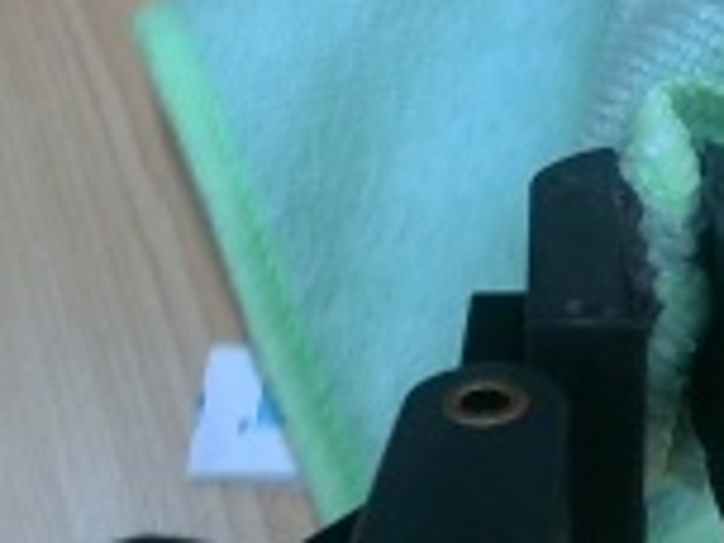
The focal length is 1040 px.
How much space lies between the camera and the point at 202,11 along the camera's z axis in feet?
0.635

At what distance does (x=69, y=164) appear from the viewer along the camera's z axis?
203 mm

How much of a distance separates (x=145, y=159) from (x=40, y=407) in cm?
4.6

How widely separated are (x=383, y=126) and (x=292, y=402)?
0.047m

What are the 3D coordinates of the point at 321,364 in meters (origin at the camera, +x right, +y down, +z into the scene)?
(-0.005, 0.014, 0.165)

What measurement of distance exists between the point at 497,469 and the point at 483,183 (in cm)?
10.4

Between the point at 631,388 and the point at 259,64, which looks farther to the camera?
the point at 259,64

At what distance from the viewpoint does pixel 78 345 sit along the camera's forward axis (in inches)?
7.31

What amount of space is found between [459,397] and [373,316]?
94 mm

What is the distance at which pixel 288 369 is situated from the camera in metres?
0.166

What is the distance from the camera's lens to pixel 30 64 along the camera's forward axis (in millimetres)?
218

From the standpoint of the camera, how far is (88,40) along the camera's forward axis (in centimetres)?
21.6

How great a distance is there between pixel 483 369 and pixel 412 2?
0.406ft

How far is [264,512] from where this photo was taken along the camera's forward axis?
0.162 m

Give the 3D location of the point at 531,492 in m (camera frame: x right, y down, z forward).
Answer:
(0.010, 0.013, 0.061)

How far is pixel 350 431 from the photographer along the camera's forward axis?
15.7 cm

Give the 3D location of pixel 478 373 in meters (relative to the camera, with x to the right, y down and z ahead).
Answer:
(0.008, 0.007, 0.071)

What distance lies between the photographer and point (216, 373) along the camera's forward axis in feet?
0.575

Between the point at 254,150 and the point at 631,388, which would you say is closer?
the point at 631,388

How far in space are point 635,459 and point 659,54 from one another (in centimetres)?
4.5
